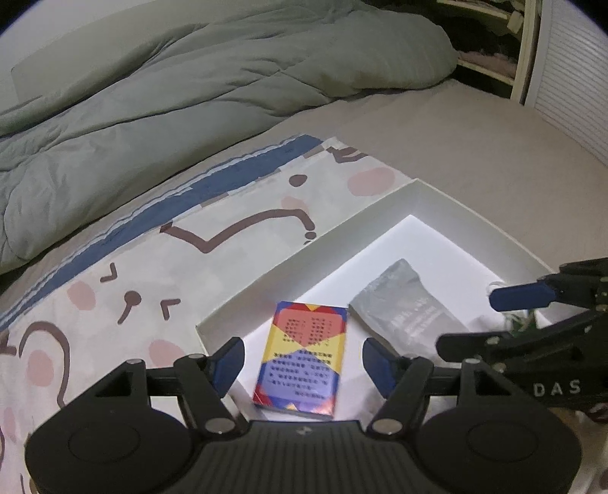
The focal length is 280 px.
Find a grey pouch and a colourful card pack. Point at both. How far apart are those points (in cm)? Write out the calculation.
Grey pouch: at (407, 308), depth ≈ 22.0 cm
Colourful card pack: at (302, 357), depth ≈ 20.8 cm
Offset in the image plane ≈ 9.2 cm
Depth offset = 22.0 − 20.8 = 1.2 cm
Total distance = √(offset in the image plane² + depth offset²) = √(9.2² + 1.2²) = 9.3 cm
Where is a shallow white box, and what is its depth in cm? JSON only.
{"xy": [304, 251], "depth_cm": 23.7}
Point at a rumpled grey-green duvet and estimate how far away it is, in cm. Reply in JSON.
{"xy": [171, 95], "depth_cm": 40.0}
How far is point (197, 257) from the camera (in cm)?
28.7
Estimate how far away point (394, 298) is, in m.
0.228
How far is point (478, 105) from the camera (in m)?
0.647
